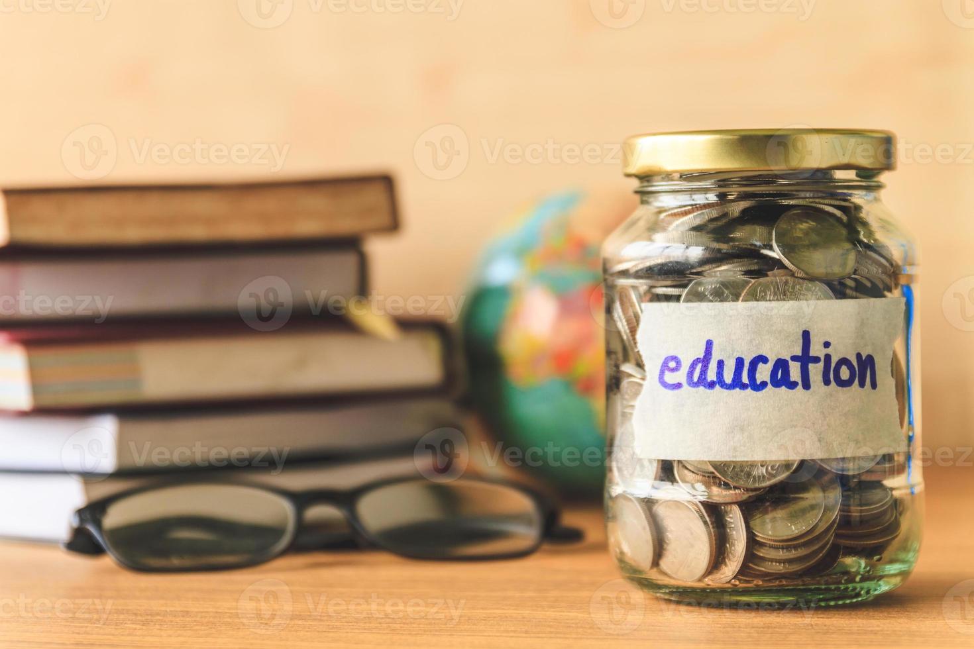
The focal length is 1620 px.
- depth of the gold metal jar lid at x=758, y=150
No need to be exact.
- Roughly 38cm
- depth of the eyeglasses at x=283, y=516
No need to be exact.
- Roughly 48cm
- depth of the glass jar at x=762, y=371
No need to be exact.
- Roughly 39cm
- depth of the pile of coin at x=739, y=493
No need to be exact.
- Roughly 38cm
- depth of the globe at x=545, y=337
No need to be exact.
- Roughly 53cm
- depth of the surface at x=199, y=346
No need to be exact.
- Roughly 50cm
